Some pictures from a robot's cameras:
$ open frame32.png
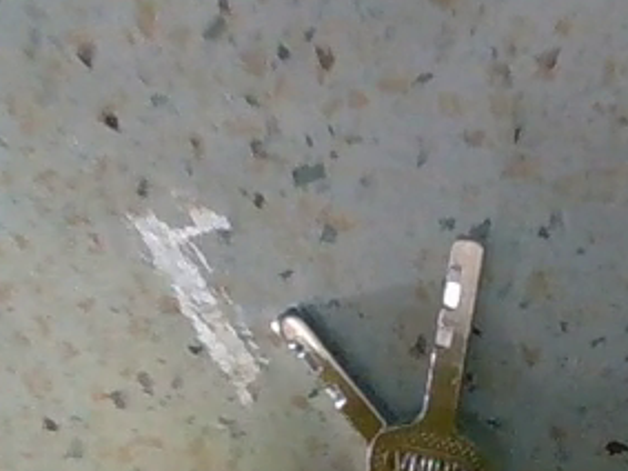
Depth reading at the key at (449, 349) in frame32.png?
approx. 9.7 cm
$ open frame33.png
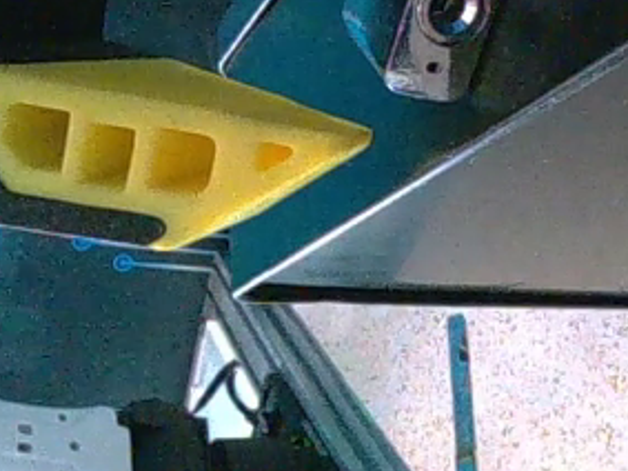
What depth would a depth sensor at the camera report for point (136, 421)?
approx. 55.8 cm
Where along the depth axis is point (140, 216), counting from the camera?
approx. 15.5 cm
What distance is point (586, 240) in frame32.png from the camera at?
approx. 9.1 cm
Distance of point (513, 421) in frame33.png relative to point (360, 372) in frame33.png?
approx. 17.2 cm
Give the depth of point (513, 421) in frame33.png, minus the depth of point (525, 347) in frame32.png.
31.2 cm
